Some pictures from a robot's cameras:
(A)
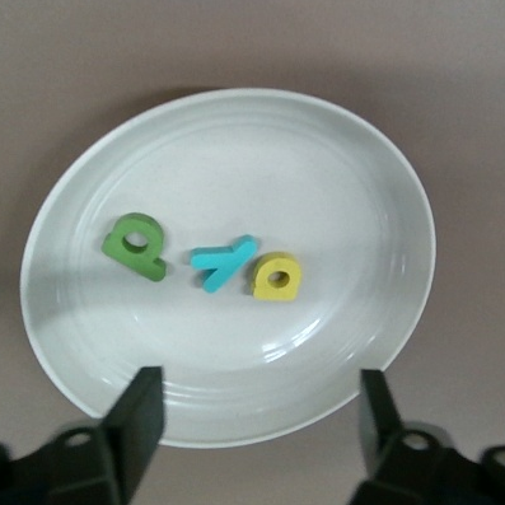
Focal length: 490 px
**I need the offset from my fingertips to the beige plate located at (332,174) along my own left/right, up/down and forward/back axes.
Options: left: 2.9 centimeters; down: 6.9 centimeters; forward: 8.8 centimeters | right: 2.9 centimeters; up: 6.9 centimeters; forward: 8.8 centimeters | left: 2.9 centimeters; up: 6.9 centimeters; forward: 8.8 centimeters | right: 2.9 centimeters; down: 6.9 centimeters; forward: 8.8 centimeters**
right: 2.9 centimeters; up: 6.9 centimeters; forward: 8.8 centimeters

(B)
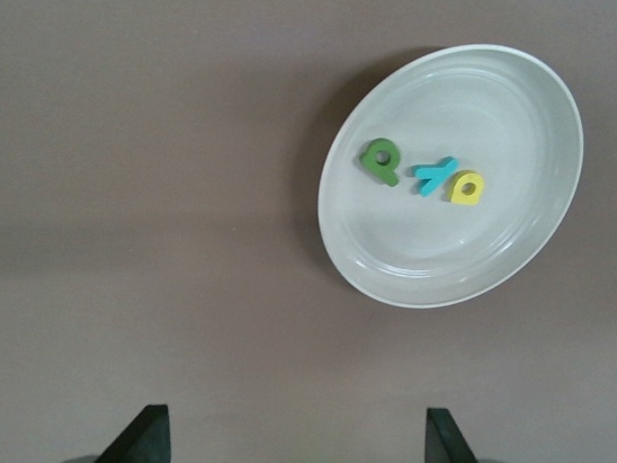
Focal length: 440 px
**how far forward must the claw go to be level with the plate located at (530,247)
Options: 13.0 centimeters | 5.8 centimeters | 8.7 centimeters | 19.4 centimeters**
19.4 centimeters

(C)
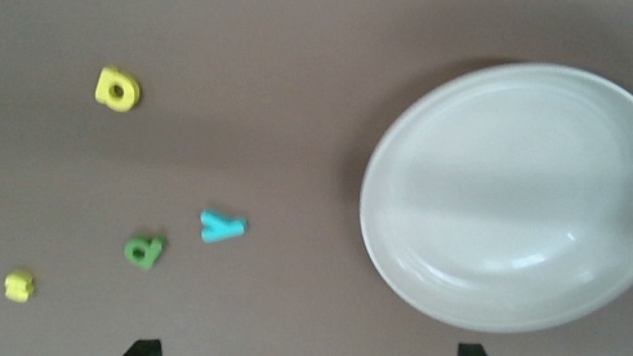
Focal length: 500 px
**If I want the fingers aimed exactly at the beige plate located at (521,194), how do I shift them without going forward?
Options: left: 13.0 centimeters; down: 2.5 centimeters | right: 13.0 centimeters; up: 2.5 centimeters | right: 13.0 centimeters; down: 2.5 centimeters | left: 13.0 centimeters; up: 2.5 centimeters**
right: 13.0 centimeters; up: 2.5 centimeters

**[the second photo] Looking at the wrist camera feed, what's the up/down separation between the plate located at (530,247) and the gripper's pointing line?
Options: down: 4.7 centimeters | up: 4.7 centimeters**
up: 4.7 centimeters

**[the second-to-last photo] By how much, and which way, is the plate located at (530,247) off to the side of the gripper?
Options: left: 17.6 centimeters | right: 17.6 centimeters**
right: 17.6 centimeters

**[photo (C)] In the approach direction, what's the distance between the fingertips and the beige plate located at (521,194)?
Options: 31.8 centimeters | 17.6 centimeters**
17.6 centimeters

